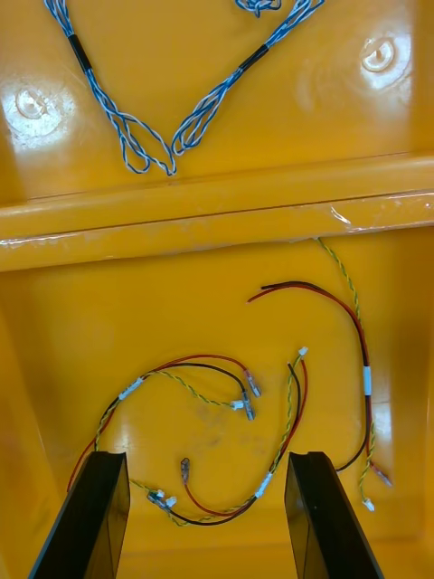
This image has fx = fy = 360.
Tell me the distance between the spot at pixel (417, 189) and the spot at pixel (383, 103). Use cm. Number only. 8.2
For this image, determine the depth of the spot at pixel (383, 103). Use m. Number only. 0.210
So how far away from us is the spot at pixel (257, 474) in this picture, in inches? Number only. 11.1
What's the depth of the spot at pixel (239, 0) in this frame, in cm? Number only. 19.6
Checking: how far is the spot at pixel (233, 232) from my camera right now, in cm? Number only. 16.9
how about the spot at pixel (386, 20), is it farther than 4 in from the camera Yes
